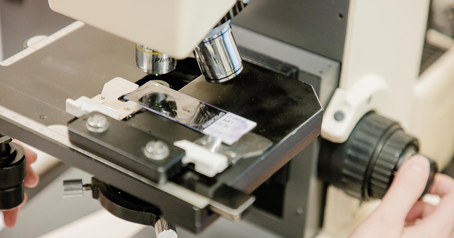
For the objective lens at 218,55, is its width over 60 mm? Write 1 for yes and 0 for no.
0

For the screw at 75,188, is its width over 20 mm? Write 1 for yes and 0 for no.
0

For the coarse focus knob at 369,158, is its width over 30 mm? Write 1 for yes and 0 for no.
1

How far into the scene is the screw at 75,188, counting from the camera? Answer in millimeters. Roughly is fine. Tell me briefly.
Approximately 409 mm.

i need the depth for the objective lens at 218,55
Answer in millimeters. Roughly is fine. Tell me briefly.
Roughly 387 mm.

